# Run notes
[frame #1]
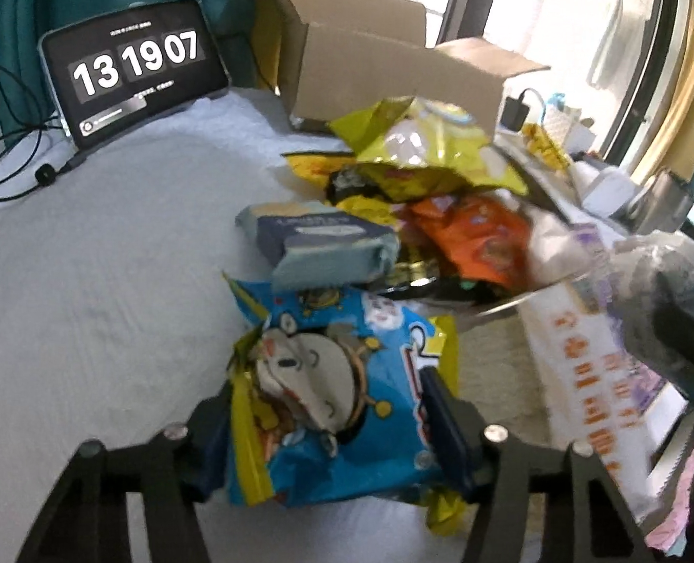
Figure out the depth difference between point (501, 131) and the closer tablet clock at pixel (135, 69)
about 0.238 meters
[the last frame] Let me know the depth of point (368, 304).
about 0.120 meters
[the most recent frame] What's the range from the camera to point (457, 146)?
about 0.180 meters
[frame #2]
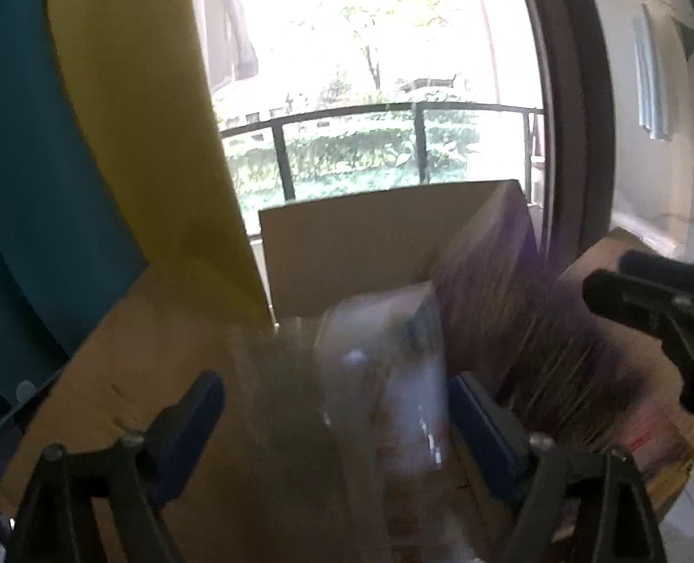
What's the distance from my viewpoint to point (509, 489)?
about 0.063 meters
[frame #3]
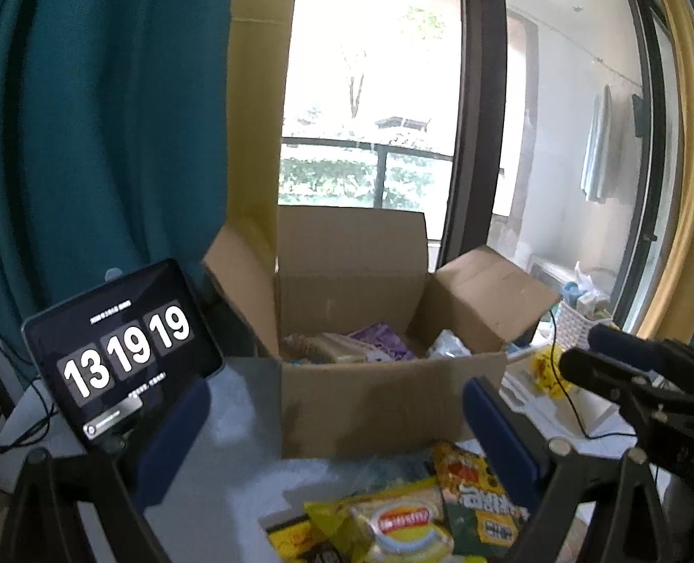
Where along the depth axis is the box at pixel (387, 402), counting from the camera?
about 0.297 meters
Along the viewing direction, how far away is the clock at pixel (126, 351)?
about 0.311 meters
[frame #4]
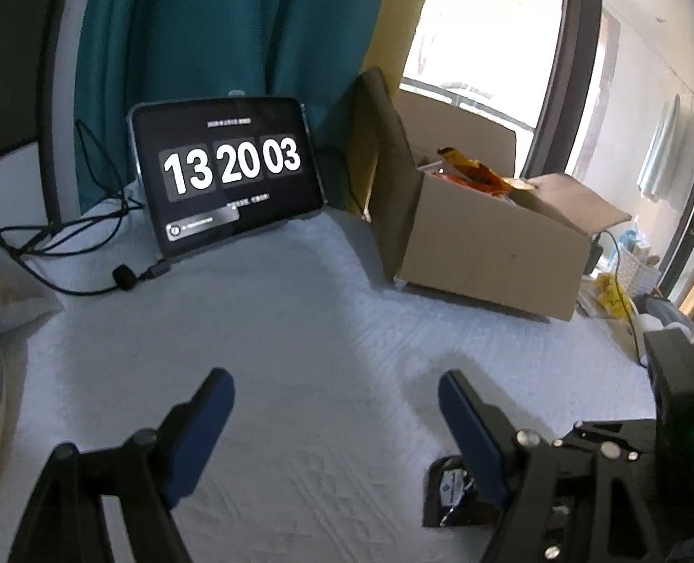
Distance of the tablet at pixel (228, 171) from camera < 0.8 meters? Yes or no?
yes
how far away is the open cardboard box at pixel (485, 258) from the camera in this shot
about 0.309 meters
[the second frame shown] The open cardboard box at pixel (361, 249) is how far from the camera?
about 0.272 meters
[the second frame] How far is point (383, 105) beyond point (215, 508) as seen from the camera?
about 1.377 meters
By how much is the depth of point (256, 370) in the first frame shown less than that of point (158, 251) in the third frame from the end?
0.092 meters
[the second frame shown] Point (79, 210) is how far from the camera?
about 0.127 meters
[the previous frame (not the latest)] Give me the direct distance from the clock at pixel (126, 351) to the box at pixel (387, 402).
about 0.315 meters
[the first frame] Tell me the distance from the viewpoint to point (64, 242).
about 0.152 meters
